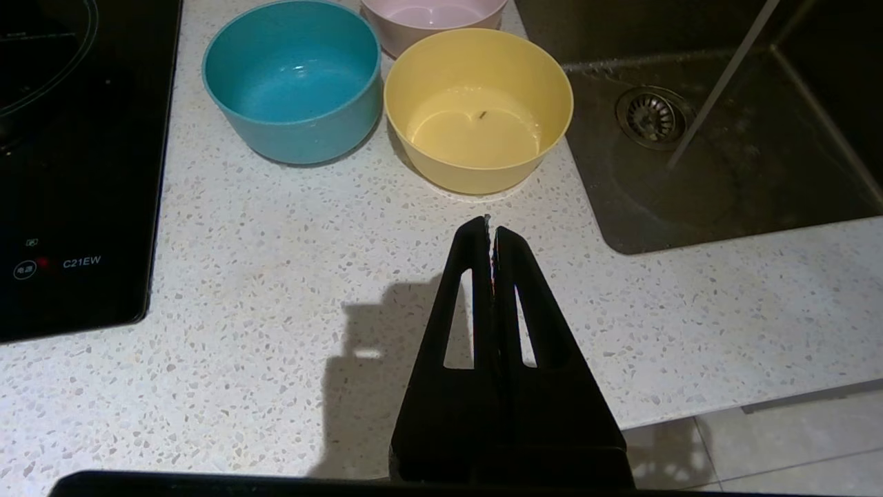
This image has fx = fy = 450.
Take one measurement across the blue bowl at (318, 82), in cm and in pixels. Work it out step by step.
Physical size ≈ 11.2 cm
Endpoints: (203, 82), (381, 82)
Apparent size = 381 - 203 = 178 px
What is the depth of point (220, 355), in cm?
26.2
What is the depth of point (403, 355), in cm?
26.6
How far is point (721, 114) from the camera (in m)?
0.349
